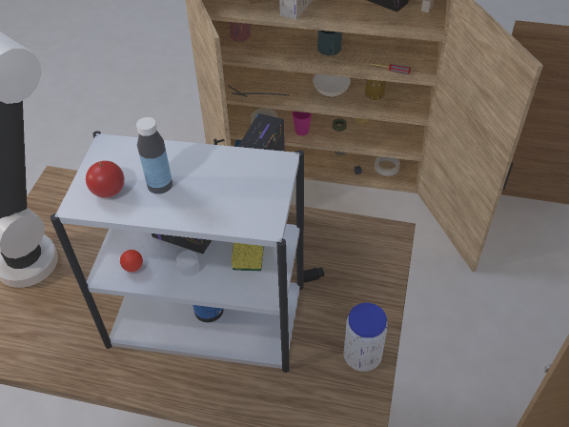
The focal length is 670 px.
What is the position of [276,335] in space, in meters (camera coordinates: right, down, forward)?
(-0.016, 0.256, 1.416)

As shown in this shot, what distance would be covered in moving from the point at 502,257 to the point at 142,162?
69.18 inches

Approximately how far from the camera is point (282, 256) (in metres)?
1.086

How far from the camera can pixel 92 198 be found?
114.0 cm

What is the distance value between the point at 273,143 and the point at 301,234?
0.208 metres

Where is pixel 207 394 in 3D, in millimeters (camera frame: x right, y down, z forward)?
(-155, 363, 1346)

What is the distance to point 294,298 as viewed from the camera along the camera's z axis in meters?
1.476

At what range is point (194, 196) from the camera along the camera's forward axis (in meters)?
1.138

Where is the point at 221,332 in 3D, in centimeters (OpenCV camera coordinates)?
(-13.3, 25.2, 142.3)

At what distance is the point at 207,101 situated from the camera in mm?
2365

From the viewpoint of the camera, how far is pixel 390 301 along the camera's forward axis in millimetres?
1485

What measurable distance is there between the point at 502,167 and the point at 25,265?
139.5cm

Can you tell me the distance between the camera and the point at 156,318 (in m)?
1.449

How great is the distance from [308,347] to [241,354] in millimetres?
141

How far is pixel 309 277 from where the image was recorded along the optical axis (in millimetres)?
1511

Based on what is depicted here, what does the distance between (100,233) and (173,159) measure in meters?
0.519

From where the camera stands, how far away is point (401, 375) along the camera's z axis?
2183 mm

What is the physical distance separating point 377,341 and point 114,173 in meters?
0.582
